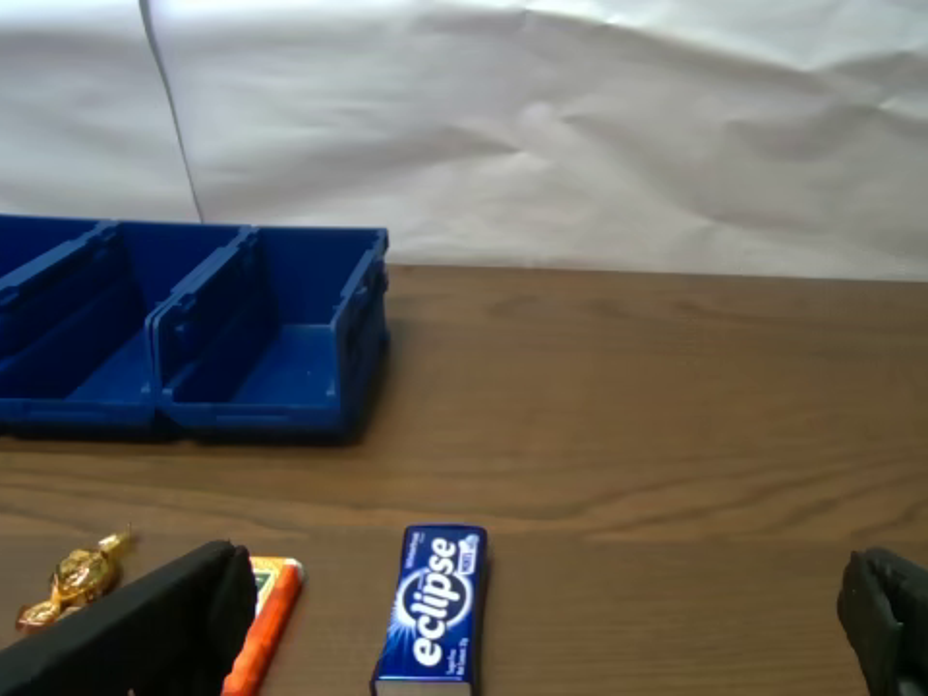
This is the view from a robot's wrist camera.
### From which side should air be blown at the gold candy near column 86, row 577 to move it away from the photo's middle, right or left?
Right.

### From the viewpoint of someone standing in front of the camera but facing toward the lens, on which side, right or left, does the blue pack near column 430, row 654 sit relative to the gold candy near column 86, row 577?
Left.

